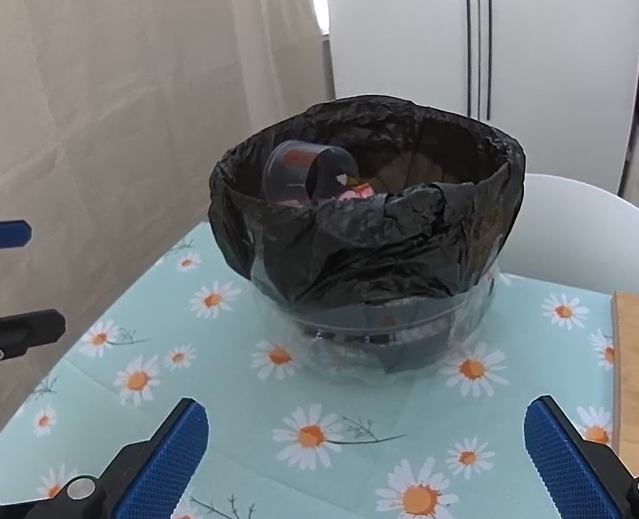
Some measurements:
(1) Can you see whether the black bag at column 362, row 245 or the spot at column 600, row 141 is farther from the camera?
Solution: the spot at column 600, row 141
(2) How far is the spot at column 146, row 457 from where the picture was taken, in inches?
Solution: 3.2 in
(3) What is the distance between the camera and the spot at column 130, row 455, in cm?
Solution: 8.0 cm
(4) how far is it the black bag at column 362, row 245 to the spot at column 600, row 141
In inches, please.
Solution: 47.9 in
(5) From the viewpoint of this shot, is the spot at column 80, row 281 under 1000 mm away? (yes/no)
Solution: yes
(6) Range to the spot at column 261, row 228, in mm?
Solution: 257 mm
